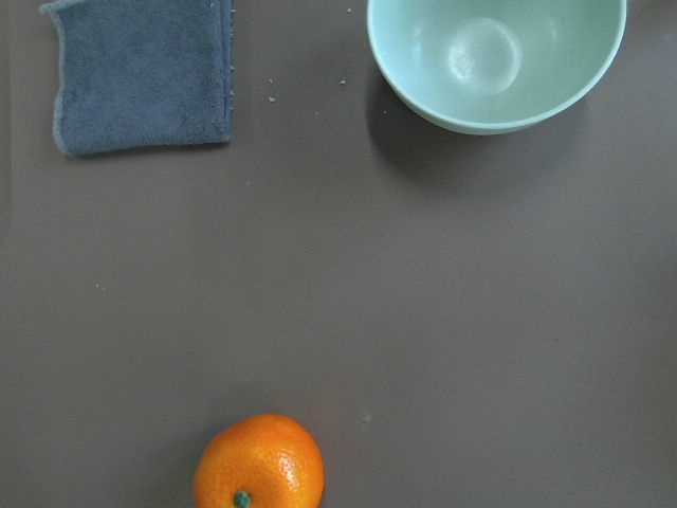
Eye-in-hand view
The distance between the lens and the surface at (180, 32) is 338 millimeters.
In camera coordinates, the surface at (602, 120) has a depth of 304 millimeters.
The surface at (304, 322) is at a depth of 318 millimeters.
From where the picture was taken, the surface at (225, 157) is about 336 millimeters away.
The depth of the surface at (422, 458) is 299 millimeters.
